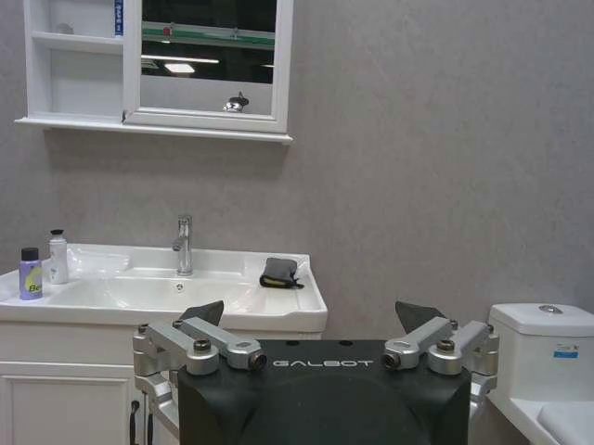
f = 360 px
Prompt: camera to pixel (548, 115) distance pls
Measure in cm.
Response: 122.7

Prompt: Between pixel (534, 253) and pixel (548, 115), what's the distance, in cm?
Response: 48.4

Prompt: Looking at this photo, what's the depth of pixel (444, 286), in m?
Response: 1.294

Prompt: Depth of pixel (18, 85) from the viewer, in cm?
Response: 112.1

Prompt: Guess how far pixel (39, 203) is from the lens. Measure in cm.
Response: 117.0

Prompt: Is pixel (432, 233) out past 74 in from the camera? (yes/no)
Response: no

